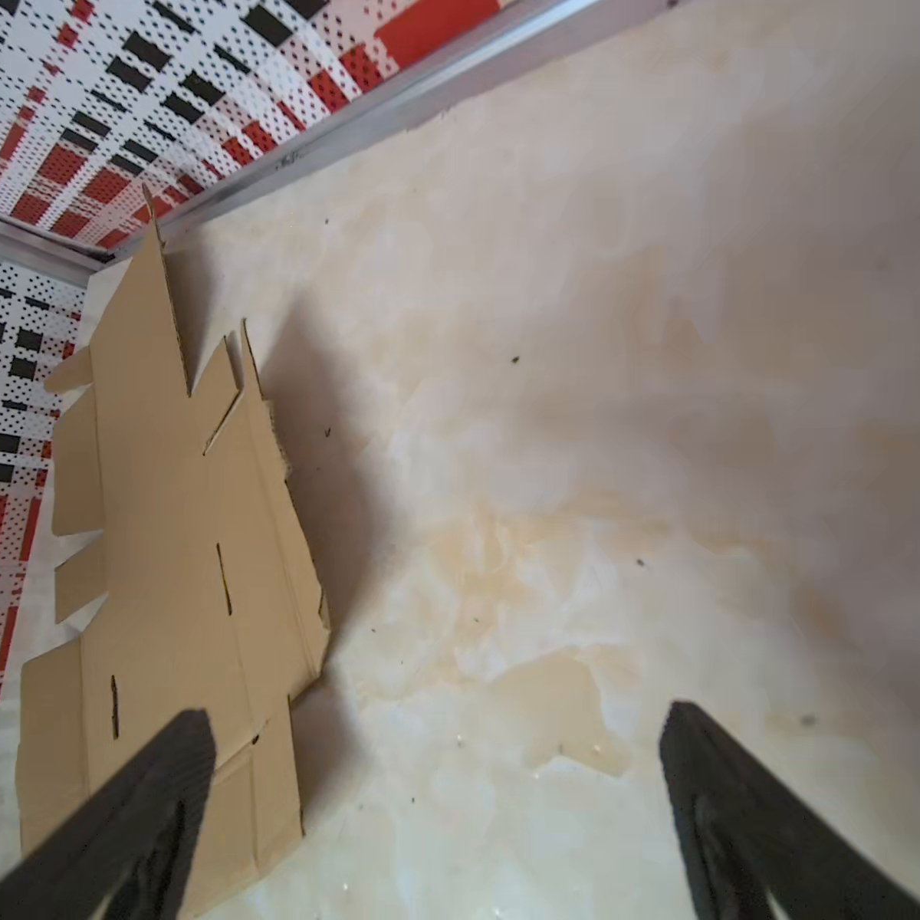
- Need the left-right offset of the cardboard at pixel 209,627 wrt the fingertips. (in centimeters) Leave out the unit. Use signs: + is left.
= +11.6
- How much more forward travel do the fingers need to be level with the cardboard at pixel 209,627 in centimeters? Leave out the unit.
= 14.5
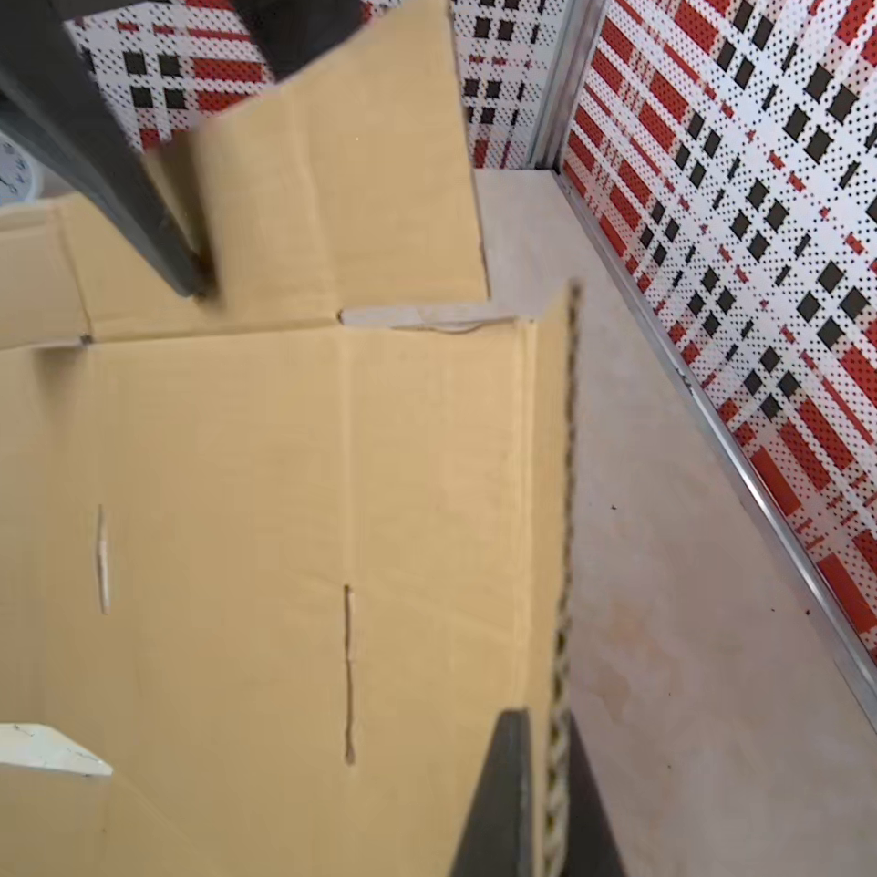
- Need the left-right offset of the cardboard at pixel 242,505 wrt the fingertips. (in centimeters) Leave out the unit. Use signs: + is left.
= +7.3
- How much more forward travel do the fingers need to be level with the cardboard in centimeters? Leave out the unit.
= 7.4
